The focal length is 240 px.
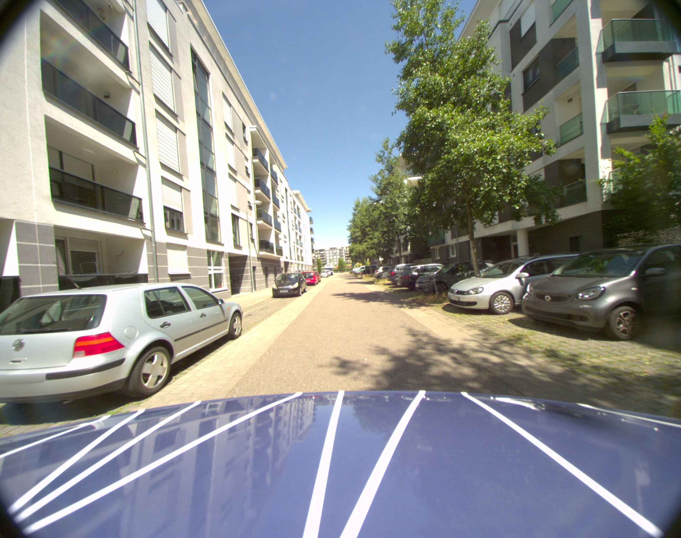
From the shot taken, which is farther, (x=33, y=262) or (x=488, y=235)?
(x=488, y=235)

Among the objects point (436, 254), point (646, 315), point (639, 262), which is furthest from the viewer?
point (436, 254)

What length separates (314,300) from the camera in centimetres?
1296

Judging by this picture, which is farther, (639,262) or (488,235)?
(488,235)

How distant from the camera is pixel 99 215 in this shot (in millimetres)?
7410

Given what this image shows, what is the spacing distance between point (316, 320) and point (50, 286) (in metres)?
6.83

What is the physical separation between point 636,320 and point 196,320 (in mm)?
7394

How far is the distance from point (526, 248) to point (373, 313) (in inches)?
451

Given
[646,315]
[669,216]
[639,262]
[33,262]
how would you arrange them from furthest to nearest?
[669,216] → [33,262] → [639,262] → [646,315]

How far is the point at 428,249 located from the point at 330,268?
128 feet

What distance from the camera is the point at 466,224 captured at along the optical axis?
442 inches

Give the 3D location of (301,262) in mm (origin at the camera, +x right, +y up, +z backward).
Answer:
(-7526, 1704, -44344)

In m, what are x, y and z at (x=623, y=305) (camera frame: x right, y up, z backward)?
(4.54, -0.54, -3.86)

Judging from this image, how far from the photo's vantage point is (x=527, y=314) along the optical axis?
5.14 meters

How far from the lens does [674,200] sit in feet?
26.4

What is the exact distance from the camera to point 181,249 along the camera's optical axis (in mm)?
11273

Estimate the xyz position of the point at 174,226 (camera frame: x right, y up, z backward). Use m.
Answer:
(-7.64, 2.06, -10.91)

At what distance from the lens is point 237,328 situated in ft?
18.8

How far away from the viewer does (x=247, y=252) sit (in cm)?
1916

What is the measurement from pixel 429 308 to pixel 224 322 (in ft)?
21.4

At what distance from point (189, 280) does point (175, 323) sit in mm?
9192

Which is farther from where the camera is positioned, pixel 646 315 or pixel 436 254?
pixel 436 254

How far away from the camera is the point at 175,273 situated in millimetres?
10697
